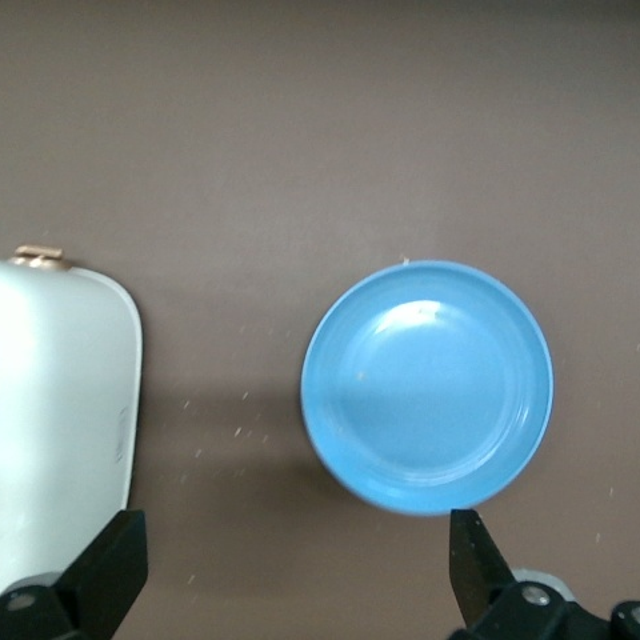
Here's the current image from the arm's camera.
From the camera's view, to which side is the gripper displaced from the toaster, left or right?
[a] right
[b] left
a
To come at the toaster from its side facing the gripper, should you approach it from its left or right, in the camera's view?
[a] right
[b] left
a
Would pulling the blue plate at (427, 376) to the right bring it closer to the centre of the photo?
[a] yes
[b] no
b
